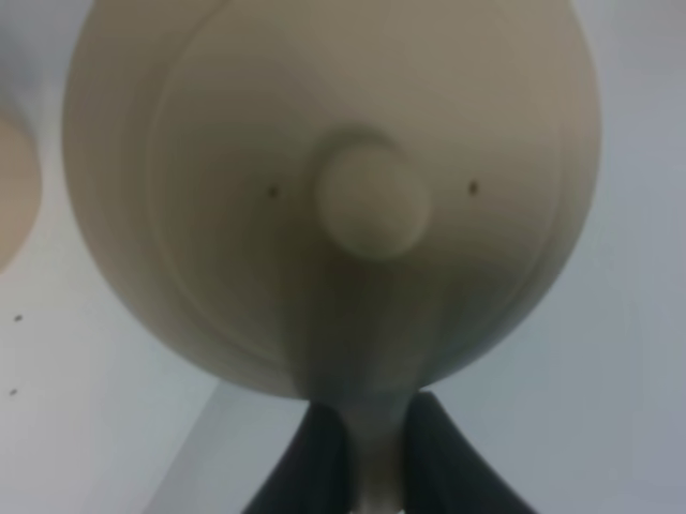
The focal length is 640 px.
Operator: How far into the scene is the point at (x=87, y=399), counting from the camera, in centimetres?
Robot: Depth: 33.7 centimetres.
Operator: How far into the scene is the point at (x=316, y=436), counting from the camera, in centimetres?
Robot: Depth: 9.9 centimetres.
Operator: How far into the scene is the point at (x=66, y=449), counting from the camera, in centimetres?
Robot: Depth: 34.9 centimetres.
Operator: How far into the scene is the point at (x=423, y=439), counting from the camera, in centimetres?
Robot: Depth: 9.7 centimetres.
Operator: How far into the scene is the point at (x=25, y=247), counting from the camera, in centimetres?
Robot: Depth: 23.3 centimetres.
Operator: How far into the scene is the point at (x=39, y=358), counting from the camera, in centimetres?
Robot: Depth: 28.0 centimetres.
